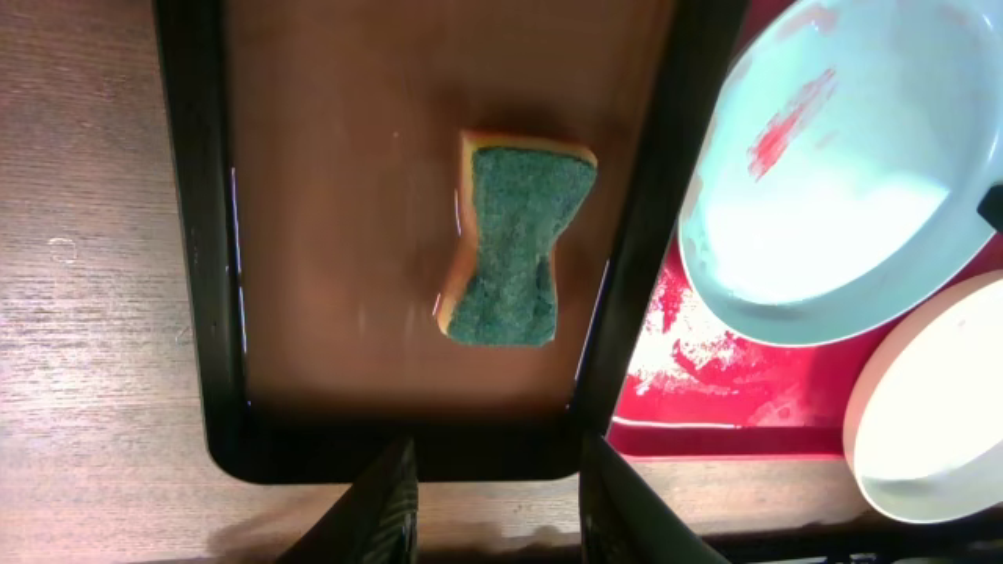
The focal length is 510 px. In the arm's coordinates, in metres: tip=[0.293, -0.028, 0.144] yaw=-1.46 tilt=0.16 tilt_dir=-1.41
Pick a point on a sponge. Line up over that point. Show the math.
Sponge: at (517, 237)
Spot straight below the gripper: (450, 213)
Gap right in the image ≈ 0.027 m
Gap up in the image ≈ -0.003 m
Image right, in the arm's axes = (cos(yaw), sin(yaw)) = (cos(-1.46), sin(-1.46)) = (0.111, -0.994)
Image up, in the arm's axes = (-sin(yaw), cos(yaw)) = (0.994, 0.111)
Move = gap right · image right + gap up · image up = 0.027 · (0.111, -0.994) + (-0.003) · (0.994, 0.111) = (0.000, -0.027) m
Target = tip + move = (0.293, -0.028) + (0.000, -0.027) = (0.293, -0.055) m
Length of the move = √(0.000² + (-0.027)²) = 0.027 m
Lined up to begin with (within 0.02 m)? 0.027 ≥ 0.02, so no
